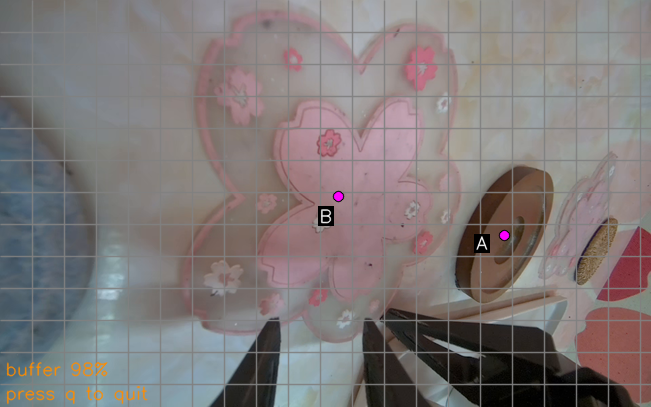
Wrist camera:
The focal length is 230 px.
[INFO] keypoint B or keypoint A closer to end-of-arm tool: keypoint B
